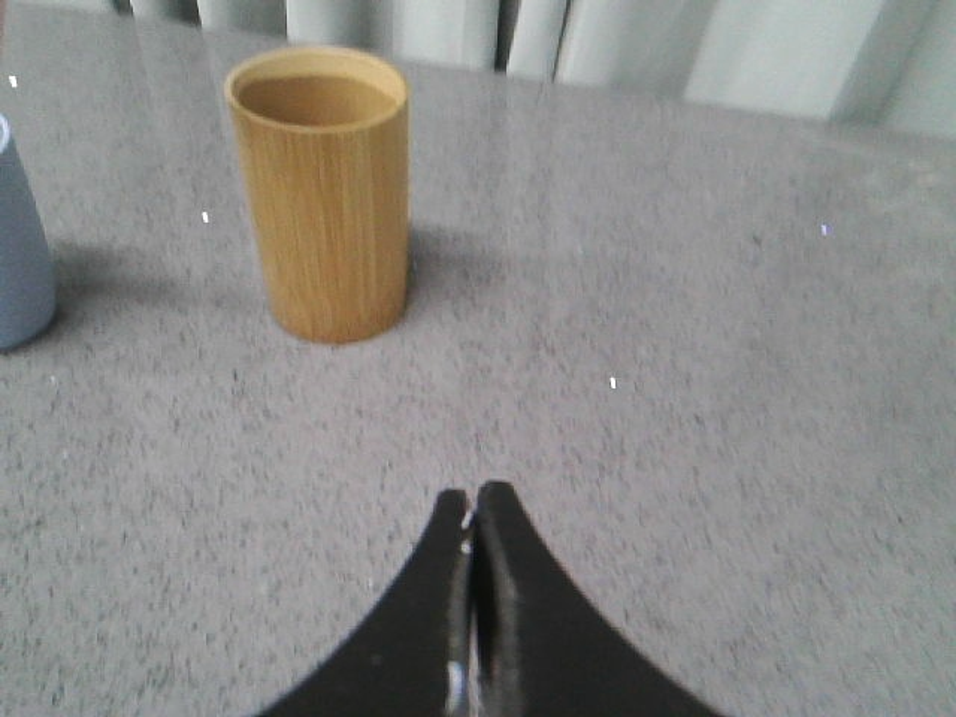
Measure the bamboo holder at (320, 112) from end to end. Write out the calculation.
Actual size ≈ 14.9 cm
Endpoints: (307, 48), (367, 337)
Size in the image = sqrt((367 - 307)^2 + (337 - 48)^2) = 295 px
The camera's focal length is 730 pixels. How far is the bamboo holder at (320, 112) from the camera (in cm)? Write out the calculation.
Distance = focal length * actual size / size in the image = 730 * 14.9 / 295 = 36.9 cm
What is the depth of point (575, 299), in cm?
44.6
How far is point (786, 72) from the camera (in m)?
0.627
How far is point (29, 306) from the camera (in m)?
0.377
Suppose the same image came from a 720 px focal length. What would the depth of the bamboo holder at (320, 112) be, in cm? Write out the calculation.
Distance = focal length * actual size / size in the image = 720 * 14.9 / 295 = 36.4 cm
